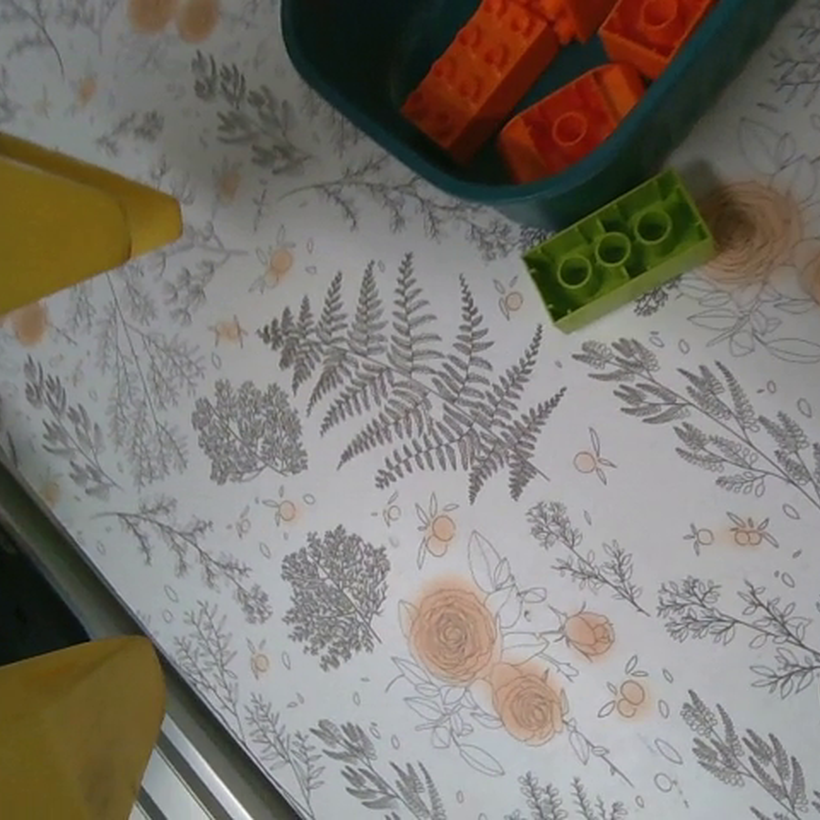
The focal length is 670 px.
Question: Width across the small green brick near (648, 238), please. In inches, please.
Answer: 1.4 in

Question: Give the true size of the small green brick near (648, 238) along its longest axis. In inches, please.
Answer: 2.5 in

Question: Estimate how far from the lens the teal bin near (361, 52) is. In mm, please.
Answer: 286 mm

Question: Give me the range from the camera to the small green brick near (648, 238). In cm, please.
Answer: 25.0 cm

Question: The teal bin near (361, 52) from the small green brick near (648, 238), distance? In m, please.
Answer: 0.150 m

